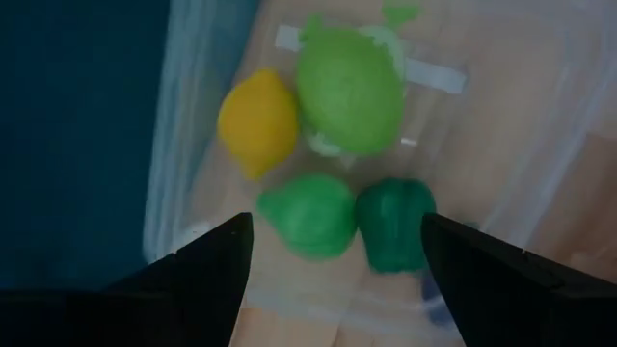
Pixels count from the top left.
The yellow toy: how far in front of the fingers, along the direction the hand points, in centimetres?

About 5.8 centimetres

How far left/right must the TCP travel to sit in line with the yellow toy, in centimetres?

Left: 3.6 centimetres

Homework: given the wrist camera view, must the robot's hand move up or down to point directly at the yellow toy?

Up

